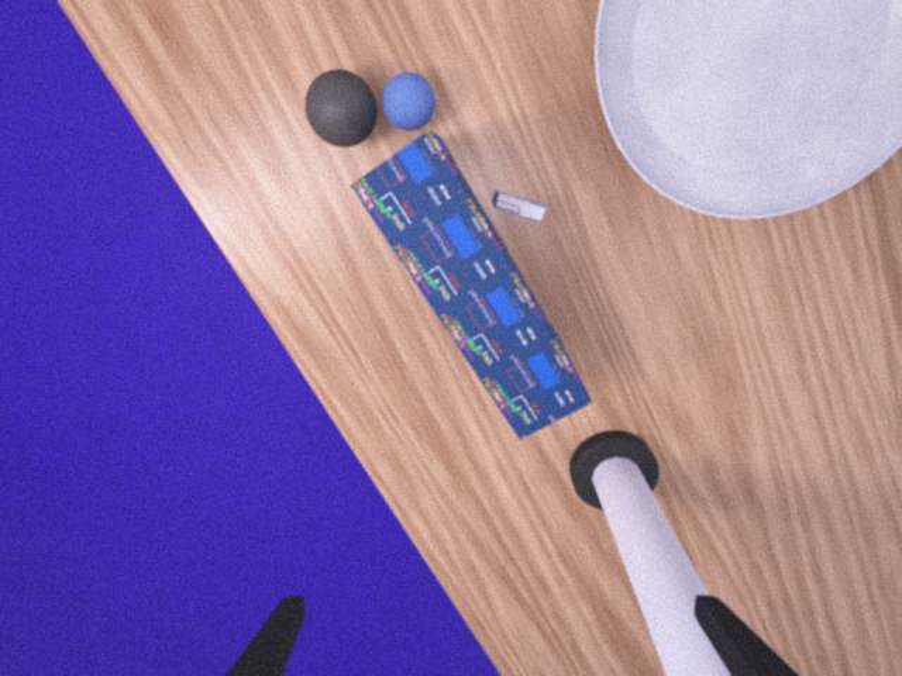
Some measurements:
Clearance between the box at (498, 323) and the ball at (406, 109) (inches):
0.5
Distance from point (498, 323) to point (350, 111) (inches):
7.7
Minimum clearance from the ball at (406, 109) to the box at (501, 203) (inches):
3.1
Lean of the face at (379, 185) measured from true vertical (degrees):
90
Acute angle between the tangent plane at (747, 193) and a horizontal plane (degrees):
36
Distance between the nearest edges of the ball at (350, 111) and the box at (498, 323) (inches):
1.2
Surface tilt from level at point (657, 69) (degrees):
0
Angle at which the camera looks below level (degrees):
70
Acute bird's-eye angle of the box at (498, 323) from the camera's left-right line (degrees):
58
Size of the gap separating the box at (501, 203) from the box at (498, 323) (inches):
0.4
